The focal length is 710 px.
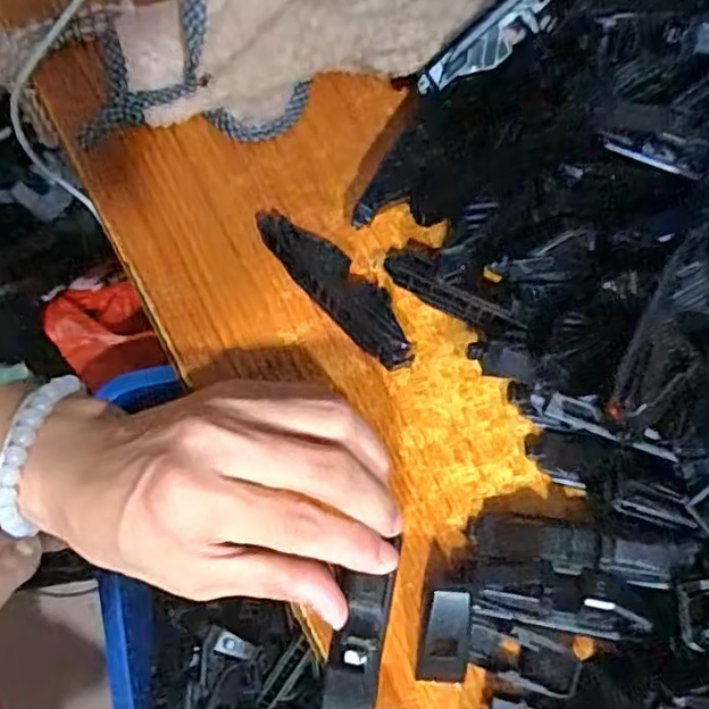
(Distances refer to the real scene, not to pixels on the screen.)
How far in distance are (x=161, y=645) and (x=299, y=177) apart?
16.55 inches

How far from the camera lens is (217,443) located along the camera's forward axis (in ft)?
0.739

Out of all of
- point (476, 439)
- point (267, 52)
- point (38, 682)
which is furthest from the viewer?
point (38, 682)

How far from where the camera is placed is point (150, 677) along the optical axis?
22.02 inches

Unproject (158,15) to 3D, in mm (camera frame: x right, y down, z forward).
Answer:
(-82, -141, 316)

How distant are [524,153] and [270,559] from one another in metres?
0.179

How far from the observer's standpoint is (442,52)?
0.298 m

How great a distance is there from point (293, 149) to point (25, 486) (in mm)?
177

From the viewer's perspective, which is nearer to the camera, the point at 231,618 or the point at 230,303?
the point at 230,303

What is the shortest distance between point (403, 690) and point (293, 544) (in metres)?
0.075

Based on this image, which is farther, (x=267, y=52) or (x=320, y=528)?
(x=267, y=52)

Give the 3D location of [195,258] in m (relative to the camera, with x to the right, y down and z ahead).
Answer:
(-0.066, -0.039, 0.306)

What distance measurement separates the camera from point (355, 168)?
31.9 centimetres

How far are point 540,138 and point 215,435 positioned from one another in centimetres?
16.7

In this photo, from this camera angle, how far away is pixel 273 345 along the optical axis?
294 mm

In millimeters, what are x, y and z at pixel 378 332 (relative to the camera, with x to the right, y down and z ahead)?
(10, -8, 280)

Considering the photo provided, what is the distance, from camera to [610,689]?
0.237m

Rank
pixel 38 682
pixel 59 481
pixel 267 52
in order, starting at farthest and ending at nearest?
pixel 38 682
pixel 267 52
pixel 59 481

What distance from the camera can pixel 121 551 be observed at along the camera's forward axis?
0.236 meters

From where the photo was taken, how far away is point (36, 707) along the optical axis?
2.476 feet

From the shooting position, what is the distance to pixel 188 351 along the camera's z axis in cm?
29.3

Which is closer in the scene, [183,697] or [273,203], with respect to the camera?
[273,203]

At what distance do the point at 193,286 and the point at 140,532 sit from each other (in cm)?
11.3
